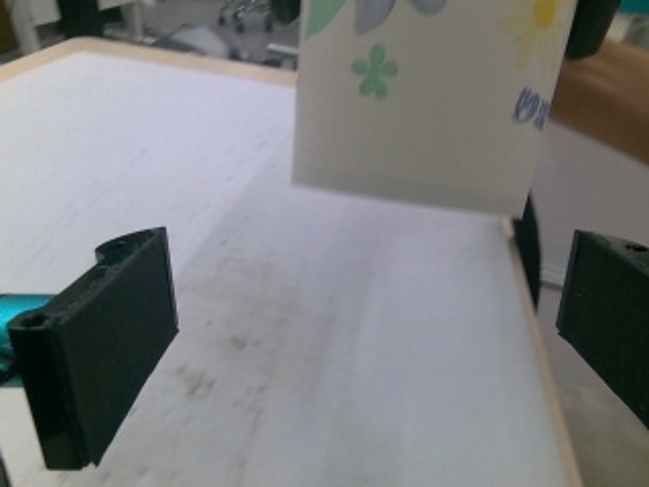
Out of the point at 475,248 and the point at 585,305, which is closer in? -> It looks like the point at 585,305 is nearer.
please estimate depth for the point at 467,246 -> Somewhere near 32.2 cm.
Need depth of the point at 130,311 from the camera. -> Depth: 8.0 cm.
How far into the scene is the point at 583,163, counting from the camera? -> 199.5 cm.
What's the depth to the point at 177,106? -> It's 45.1 cm away.
How far is the point at 175,82 from where the picture was taken? -> It's roughly 50.2 cm from the lens.
dist the point at 583,163 to the point at 475,248? -> Somewhere around 202.3 cm.
Tell me how far it is between the point at 585,305 and the point at 130,311. -> Around 8.4 cm.
